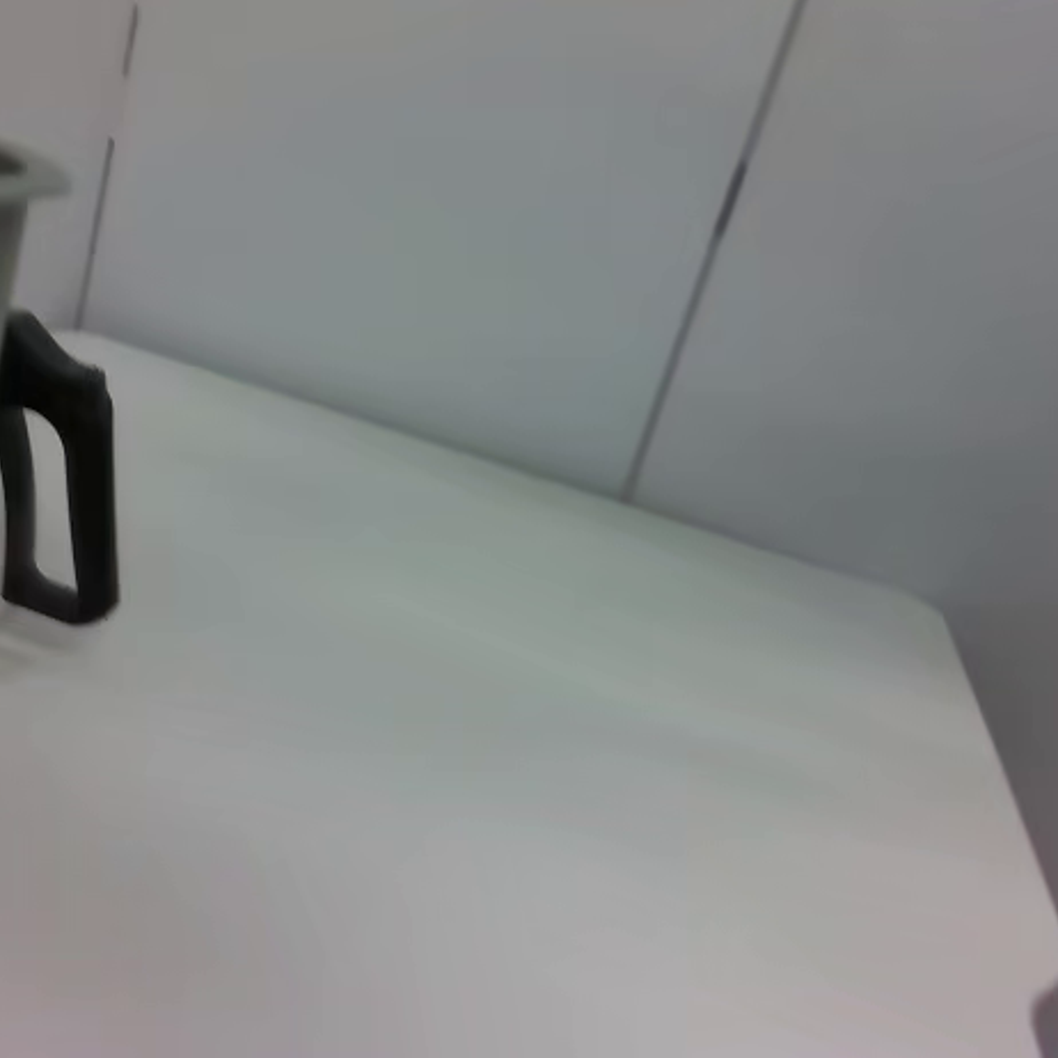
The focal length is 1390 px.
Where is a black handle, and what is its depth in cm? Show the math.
Position in the image: (40, 379)
Opposite edges: (47, 331), (58, 620)
Span in the image = sqrt((58 - 47)^2 + (620 - 331)^2) = 289 px
True span: about 10.2 cm
Depth = focal length * true span / span in the image = 1390 * 10.2 / 289 = 49.1 cm
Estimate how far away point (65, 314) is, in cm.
94.8
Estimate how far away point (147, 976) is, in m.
0.363
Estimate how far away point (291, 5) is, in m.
0.869
